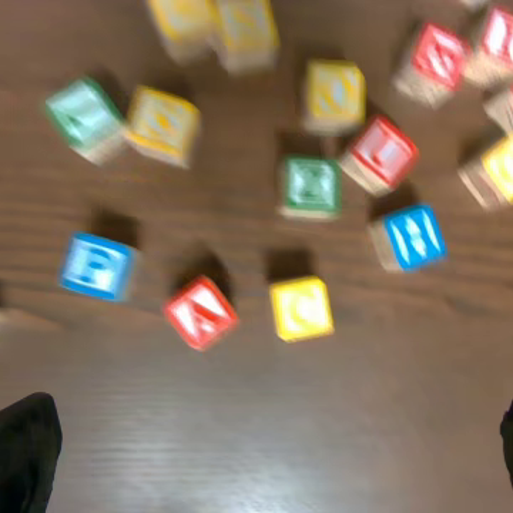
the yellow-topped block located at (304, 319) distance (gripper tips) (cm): 16.6
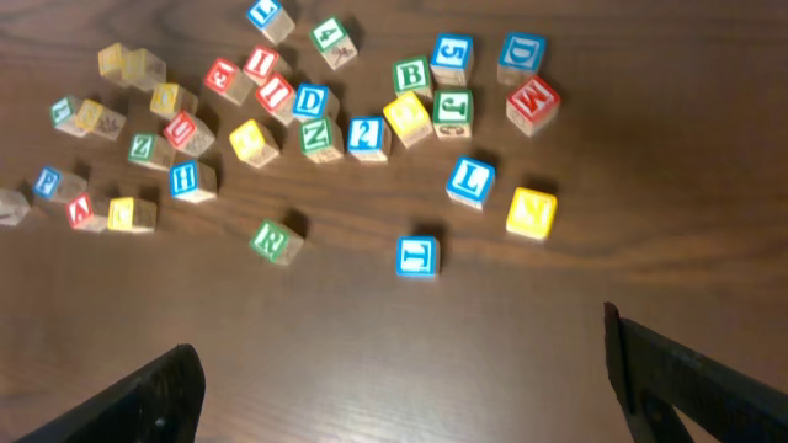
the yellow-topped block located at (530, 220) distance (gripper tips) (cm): 22.8
